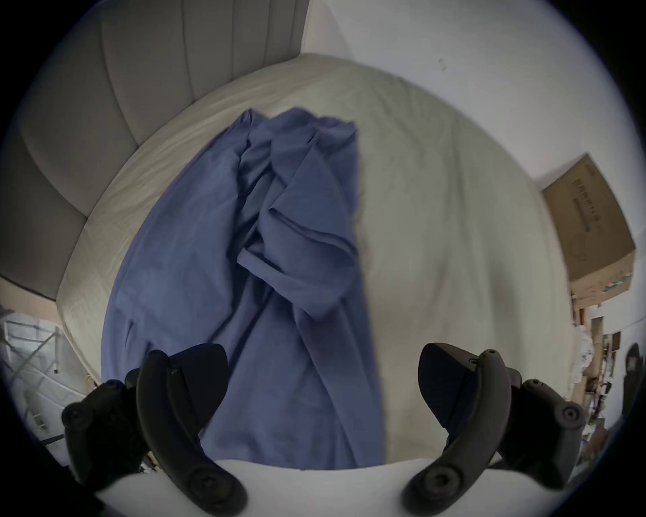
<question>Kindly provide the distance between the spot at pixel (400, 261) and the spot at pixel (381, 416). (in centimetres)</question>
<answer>The estimated distance from the spot at pixel (381, 416) to the spot at pixel (400, 261) is 16.2 centimetres.</answer>
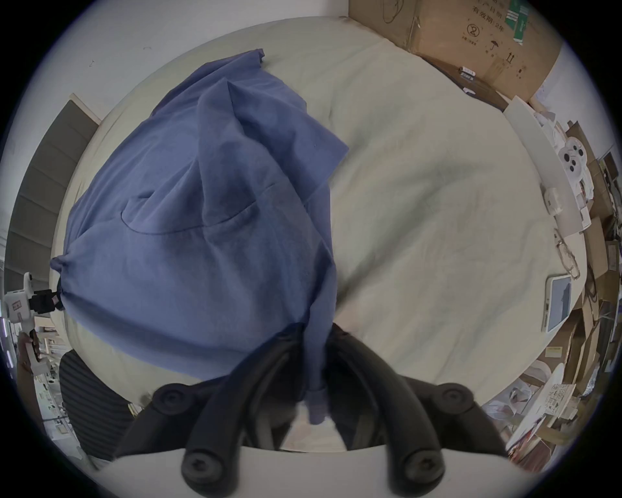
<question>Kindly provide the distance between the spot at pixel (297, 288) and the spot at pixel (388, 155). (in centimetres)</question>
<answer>The estimated distance from the spot at pixel (388, 155) to the spot at pixel (297, 288) is 13.0 centimetres.</answer>
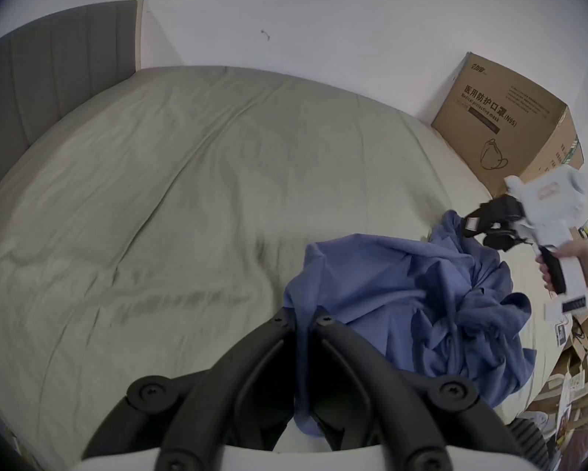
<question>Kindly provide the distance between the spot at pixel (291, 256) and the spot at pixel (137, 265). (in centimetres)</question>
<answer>The estimated distance from the spot at pixel (137, 265) to the spot at pixel (291, 256) is 15.7 centimetres.</answer>
